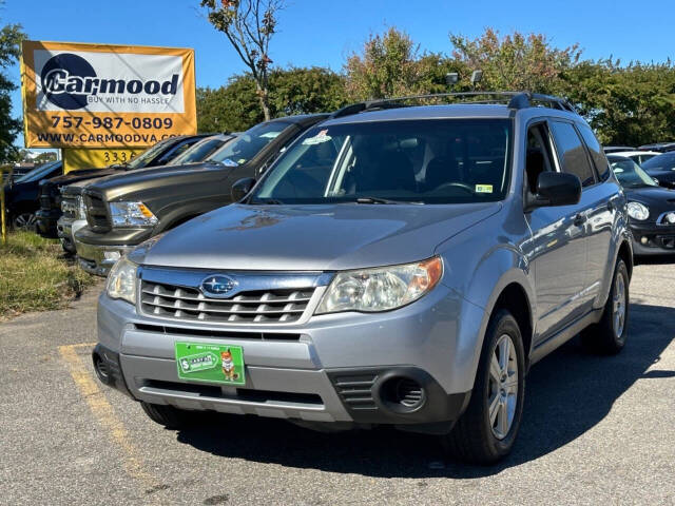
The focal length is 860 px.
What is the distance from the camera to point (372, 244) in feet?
12.4

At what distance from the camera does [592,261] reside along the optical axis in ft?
18.3

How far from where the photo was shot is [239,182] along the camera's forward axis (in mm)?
5520

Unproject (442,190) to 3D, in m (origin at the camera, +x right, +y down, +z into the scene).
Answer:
(0.57, -0.34, 4.70)

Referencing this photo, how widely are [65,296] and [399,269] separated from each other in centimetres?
660

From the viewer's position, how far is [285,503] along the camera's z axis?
372cm

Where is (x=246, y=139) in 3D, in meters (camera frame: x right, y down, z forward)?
(-0.96, -1.20, 9.13)

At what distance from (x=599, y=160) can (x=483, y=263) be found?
113 inches

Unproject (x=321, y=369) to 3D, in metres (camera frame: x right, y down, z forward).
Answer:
(-0.07, 0.48, 3.54)

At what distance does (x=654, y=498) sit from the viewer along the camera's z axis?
12.2ft

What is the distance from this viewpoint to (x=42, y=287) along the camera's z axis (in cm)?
931

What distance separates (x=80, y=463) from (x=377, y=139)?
245 centimetres

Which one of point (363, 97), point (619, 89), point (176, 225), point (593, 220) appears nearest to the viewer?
point (593, 220)

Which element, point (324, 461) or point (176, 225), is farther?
point (176, 225)

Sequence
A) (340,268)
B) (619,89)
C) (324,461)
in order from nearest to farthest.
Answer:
(340,268) < (324,461) < (619,89)

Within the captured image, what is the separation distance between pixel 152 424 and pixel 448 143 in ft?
7.65

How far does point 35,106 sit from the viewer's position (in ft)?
53.2

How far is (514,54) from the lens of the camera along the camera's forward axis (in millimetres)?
32938

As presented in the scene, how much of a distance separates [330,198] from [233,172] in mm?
3816

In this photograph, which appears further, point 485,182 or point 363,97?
point 363,97

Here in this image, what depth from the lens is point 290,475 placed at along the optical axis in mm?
4047

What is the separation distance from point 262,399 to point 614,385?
2816 millimetres
